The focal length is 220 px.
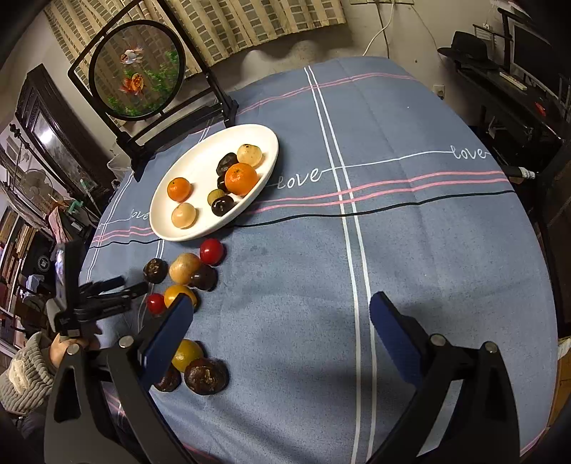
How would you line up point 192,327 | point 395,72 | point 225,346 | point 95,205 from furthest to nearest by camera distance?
point 95,205 → point 395,72 → point 192,327 → point 225,346

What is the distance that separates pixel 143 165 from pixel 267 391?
0.692 metres

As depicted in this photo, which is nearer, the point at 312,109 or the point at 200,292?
the point at 200,292

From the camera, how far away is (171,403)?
7.06 inches

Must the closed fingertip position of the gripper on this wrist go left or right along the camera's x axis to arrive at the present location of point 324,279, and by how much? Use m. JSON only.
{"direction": "right", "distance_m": 0.039}

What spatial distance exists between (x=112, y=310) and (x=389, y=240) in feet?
1.098

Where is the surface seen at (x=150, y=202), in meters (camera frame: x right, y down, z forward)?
(-0.303, -0.071, 0.434)

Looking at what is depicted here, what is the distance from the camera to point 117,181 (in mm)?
1234

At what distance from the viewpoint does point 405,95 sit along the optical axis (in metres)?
0.302

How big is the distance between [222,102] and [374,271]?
498 millimetres

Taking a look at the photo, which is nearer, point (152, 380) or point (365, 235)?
point (152, 380)

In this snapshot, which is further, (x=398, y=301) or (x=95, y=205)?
(x=95, y=205)

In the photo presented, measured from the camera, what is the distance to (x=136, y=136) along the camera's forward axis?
0.505 meters

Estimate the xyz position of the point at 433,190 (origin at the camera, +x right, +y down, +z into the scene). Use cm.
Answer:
(16.8, -4.7, 20.0)

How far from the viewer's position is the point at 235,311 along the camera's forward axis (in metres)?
0.225

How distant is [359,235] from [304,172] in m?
0.126

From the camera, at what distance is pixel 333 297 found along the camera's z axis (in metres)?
0.196

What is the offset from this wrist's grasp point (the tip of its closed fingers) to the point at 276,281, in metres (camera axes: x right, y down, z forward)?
(-0.008, 0.014, 0.097)

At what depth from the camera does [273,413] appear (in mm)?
153

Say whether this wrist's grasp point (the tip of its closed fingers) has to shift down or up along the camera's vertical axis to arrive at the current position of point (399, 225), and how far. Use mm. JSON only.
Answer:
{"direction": "up", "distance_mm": 44}

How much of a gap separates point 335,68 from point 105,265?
0.745m

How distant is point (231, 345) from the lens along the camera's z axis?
20.4 cm

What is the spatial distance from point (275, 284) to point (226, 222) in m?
0.105

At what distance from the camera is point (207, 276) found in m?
0.247

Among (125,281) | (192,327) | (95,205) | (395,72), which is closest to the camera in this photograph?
(192,327)

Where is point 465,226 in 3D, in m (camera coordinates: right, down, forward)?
(0.187, -0.007, 0.166)

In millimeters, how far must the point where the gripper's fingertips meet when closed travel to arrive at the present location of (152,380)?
89
